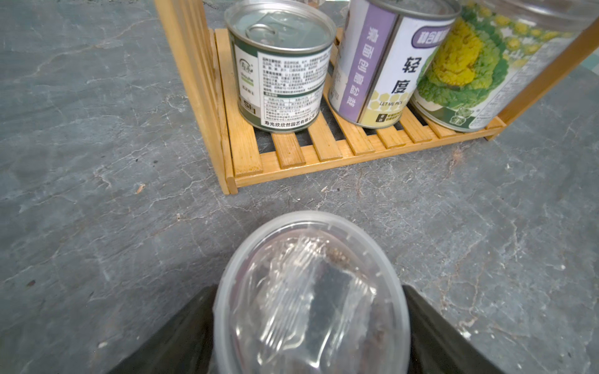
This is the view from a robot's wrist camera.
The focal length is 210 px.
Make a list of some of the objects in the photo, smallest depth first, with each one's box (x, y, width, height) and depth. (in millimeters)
1. green and white can: [225, 0, 111, 133]; 122 mm
2. purple and white can: [328, 0, 132, 128]; 138 mm
3. can with yellow flowers: [412, 0, 187, 132]; 149 mm
4. wooden slatted rack: [155, 0, 444, 194]; 185 mm

